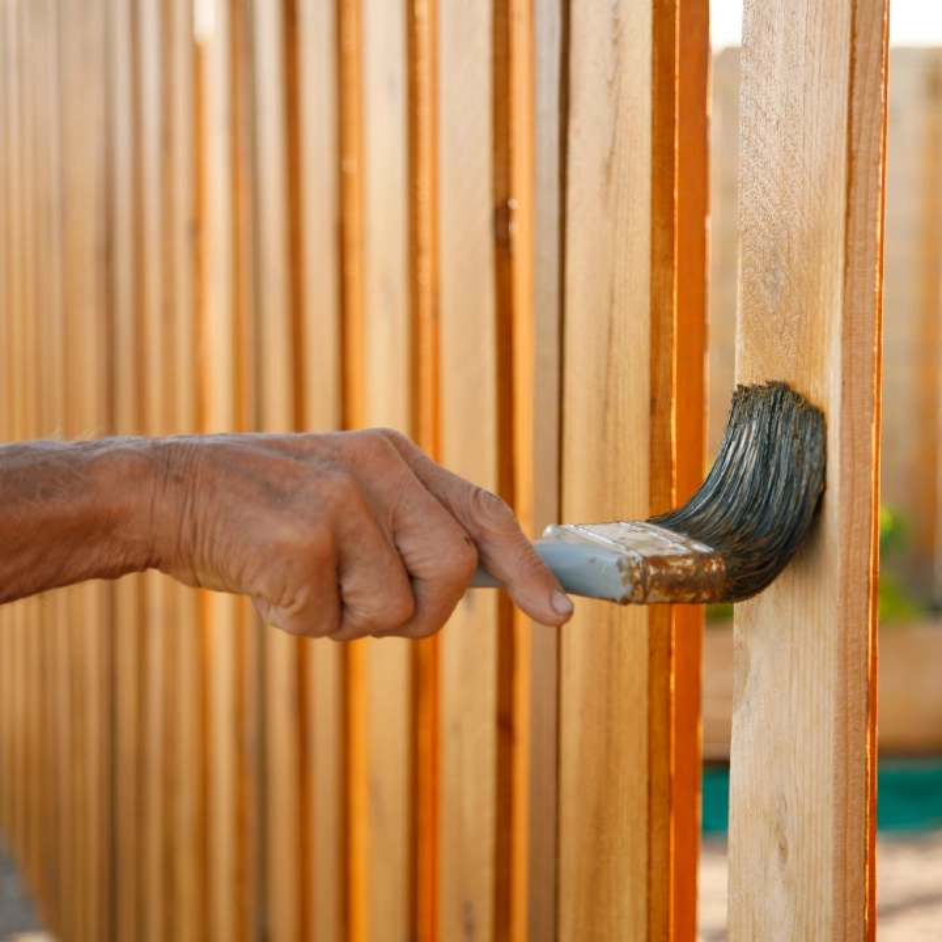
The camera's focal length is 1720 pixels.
farther one between the spot at 823,73 and the spot at 648,280:
the spot at 648,280
true distance the paintbrush at pixel 712,518 to the spot at 864,309:
0.10 m
range the spot at 462,565 to the spot at 823,73:
0.24 m
